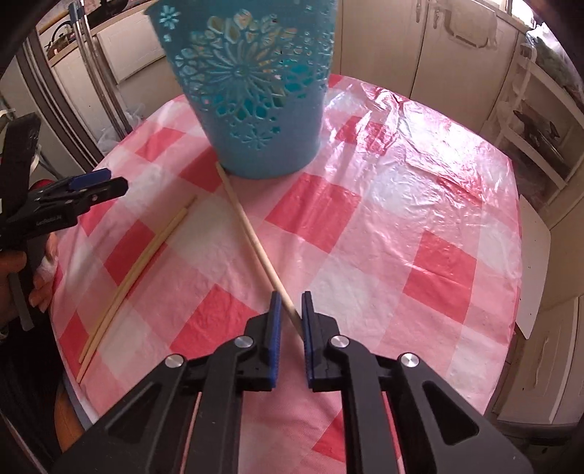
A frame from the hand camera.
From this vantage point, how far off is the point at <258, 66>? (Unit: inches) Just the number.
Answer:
3.5
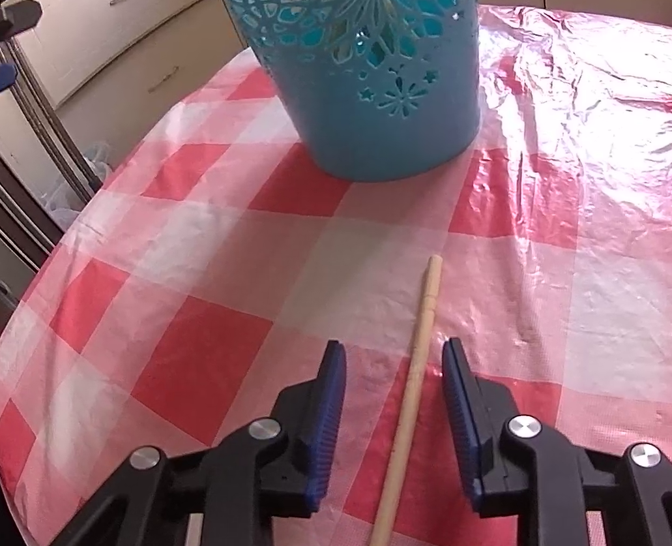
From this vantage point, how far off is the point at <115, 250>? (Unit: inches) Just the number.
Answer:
9.2
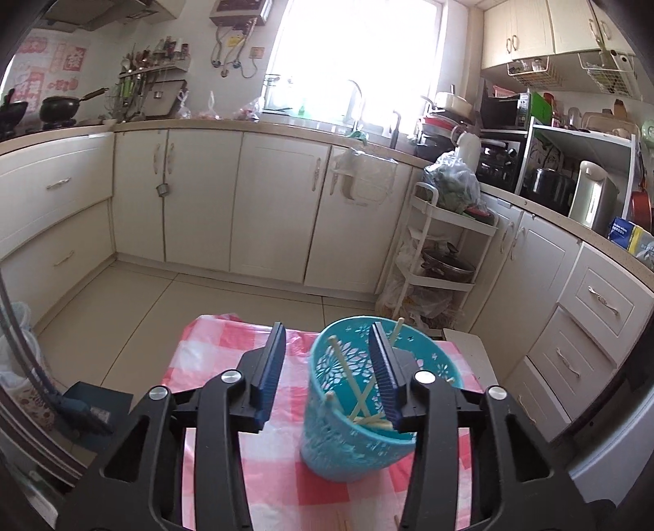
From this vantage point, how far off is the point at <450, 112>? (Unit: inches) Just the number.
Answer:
44.2
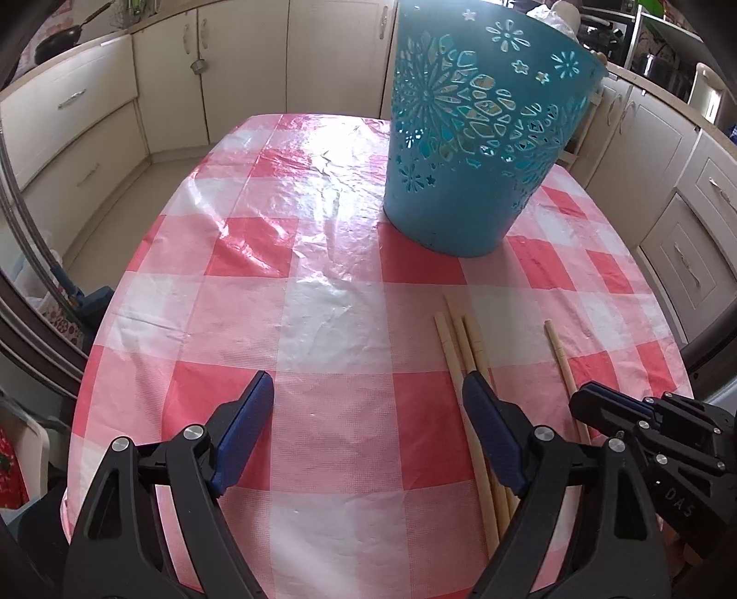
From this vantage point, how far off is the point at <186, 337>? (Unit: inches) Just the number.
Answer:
5.0
